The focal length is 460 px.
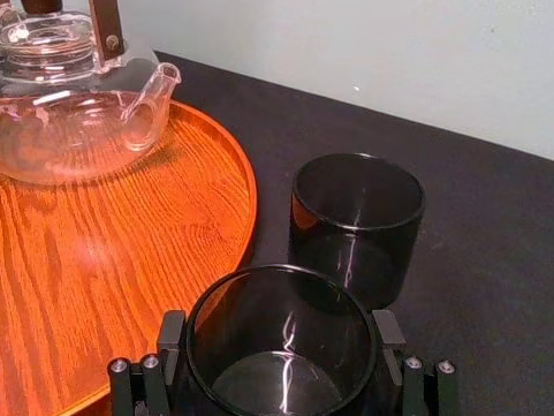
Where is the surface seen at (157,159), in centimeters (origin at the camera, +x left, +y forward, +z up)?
(9.1, 34.0, 3.7)

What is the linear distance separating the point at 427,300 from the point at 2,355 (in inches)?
8.24

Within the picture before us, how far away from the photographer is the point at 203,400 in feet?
0.51

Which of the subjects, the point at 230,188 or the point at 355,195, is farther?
the point at 230,188

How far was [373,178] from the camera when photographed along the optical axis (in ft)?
0.81

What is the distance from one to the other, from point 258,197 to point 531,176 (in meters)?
0.20

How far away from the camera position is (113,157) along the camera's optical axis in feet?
0.98

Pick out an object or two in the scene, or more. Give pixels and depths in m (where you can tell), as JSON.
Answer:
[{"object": "tray", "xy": [65, 285], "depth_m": 0.241}, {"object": "glass", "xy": [281, 348]}]

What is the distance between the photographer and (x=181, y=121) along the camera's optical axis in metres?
0.38

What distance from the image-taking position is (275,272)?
185 mm

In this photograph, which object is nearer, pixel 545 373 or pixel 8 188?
pixel 545 373

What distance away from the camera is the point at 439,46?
0.37 metres

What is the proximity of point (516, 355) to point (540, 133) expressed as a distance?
21.3cm

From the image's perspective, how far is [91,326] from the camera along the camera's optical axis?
0.722ft

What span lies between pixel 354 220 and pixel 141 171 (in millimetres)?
160

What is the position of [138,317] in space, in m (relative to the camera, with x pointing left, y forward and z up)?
(0.069, 0.225, -0.054)

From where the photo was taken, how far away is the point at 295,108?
416 mm

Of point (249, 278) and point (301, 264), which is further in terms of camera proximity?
point (301, 264)
